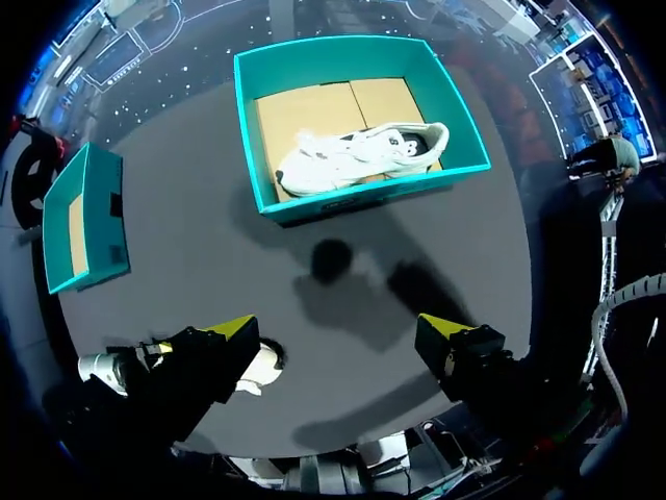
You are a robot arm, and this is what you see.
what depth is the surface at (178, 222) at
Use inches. About 14.4 inches
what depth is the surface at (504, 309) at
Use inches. About 17.7 inches
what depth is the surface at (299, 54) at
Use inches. About 11.4 inches
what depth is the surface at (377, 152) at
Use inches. About 12.3 inches
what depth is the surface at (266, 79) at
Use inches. About 13.1 inches
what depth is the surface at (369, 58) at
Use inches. About 13.2 inches
